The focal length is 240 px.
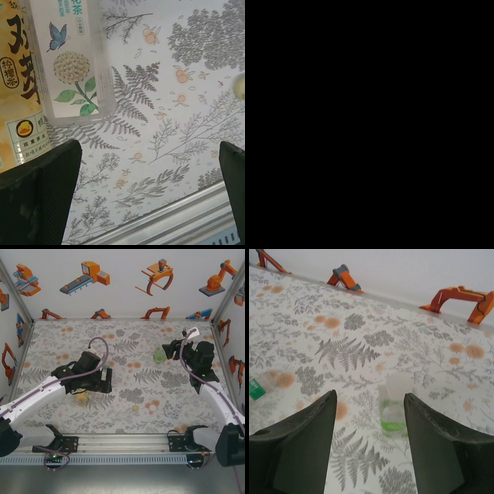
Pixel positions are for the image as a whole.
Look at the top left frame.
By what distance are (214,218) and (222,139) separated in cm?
13.1

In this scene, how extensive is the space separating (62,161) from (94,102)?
3.34 inches

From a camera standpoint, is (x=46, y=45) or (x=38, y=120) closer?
(x=46, y=45)

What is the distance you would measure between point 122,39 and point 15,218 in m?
0.208

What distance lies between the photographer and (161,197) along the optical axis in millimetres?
325

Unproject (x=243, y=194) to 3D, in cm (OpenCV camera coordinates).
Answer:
(5.7, 3.4, 10.8)

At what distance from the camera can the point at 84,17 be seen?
0.183m

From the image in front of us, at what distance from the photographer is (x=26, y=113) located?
210 millimetres

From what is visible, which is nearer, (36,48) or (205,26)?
(36,48)

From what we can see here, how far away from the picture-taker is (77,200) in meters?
0.307

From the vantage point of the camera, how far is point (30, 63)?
8.45 inches

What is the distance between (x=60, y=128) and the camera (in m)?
0.274

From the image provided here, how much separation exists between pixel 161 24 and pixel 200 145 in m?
0.160

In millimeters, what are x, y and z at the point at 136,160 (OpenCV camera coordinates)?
(18, 48, 301)

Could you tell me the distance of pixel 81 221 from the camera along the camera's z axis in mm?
318

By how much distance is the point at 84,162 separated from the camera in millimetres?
291

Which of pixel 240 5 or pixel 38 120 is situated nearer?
pixel 38 120
